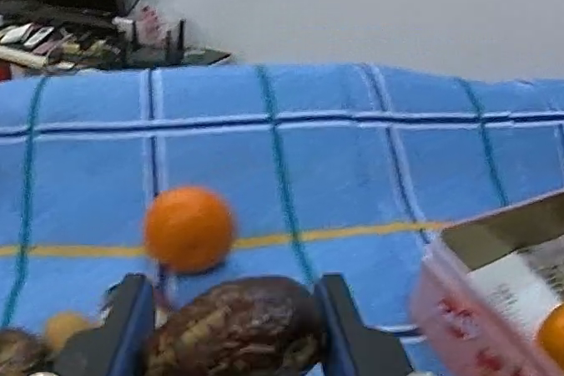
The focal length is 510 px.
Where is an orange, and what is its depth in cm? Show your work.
Pixel: (189, 229)
Edge pixels: (142, 232), (236, 229)
Size in pixels = √((236 − 142)² + (232 − 229)²) = 94 px
True size ≈ 4.8 cm
Distance = focal length × true size ÷ size in pixels = 510 × 4.8 ÷ 94 = 26.0 cm
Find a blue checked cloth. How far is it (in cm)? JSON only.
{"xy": [81, 133], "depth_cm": 31.4}
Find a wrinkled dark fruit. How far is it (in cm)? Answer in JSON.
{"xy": [235, 354], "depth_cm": 9.2}
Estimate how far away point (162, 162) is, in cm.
31.1
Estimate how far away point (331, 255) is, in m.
0.280
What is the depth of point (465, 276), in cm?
19.8
